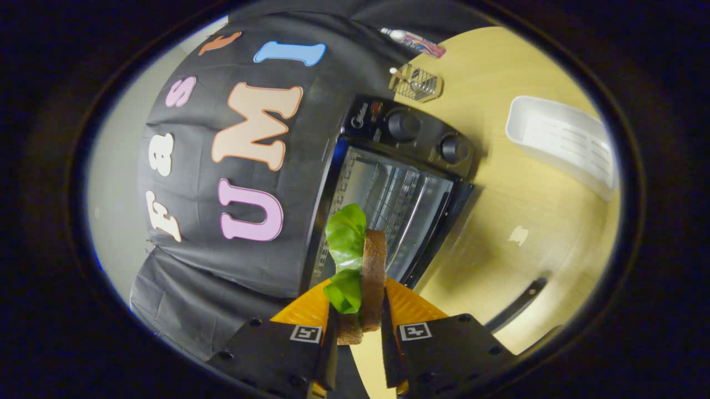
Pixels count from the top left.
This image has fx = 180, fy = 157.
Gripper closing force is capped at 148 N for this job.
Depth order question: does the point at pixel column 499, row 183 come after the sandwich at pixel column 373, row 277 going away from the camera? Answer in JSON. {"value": true}
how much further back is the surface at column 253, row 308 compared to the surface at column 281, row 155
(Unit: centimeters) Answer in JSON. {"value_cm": 11.5}
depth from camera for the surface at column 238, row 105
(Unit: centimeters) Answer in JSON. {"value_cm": 46.0}
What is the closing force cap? 148 N
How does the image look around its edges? Dark, with a round fisheye border
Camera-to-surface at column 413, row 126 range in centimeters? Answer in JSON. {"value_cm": 15.9}
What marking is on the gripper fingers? Each finger has a small black-and-white square marker on it.
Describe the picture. A fisheye view shows a gripper holding something brown with green leaves in front of a black toaster oven, with colourful letters on black cloth to the left and a white container on the tabletop to the right.
